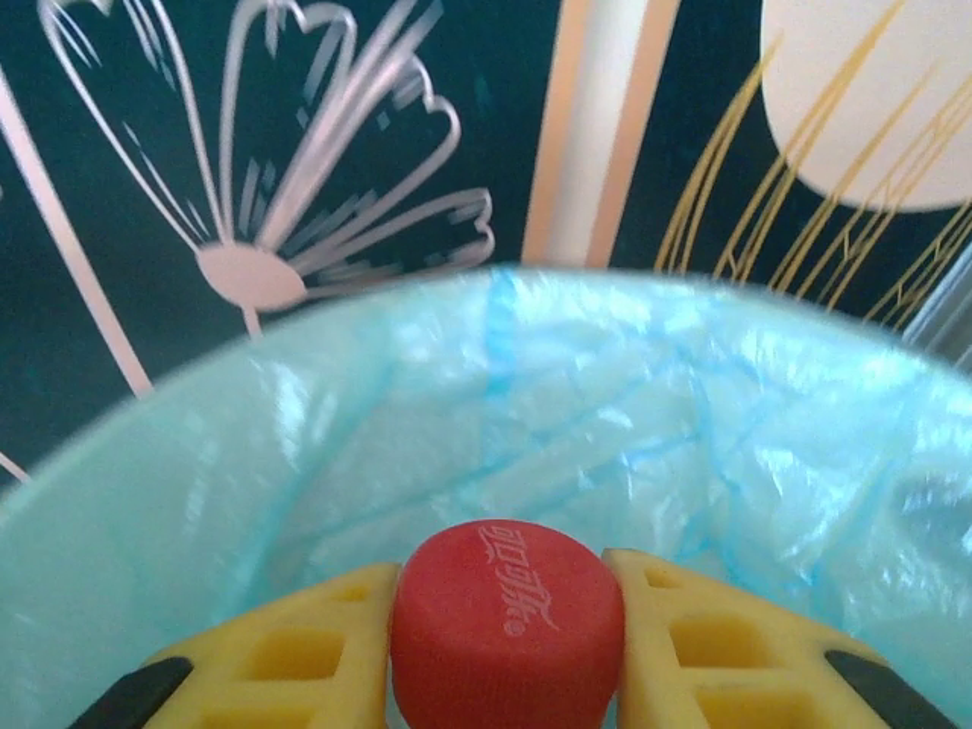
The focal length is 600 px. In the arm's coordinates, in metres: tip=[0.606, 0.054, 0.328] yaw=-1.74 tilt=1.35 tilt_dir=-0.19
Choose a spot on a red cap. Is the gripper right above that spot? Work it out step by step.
Red cap: pixel (508, 614)
Going straight down, the gripper lands at: (498, 592)
Offset right in the picture ≈ -0.001 m
Offset up in the picture ≈ -0.013 m
Picture right, in the arm's axes = (cos(yaw), sin(yaw)) = (cos(-1.74), sin(-1.74)) = (-0.168, -0.986)
Picture up, in the arm's axes = (-sin(yaw), cos(yaw)) = (0.986, -0.168)
Move = offset right × picture right + offset up × picture up = -0.001 × (-0.168, -0.986) + (-0.013) × (0.986, -0.168) = (-0.013, 0.003) m
Target = tip + move = (0.606, 0.054) + (-0.013, 0.003) = (0.593, 0.057) m
Distance to move = √((-0.013)² + 0.003²) = 0.013 m
Lined up (within 0.02 m)? 0.013 < 0.02, so yes
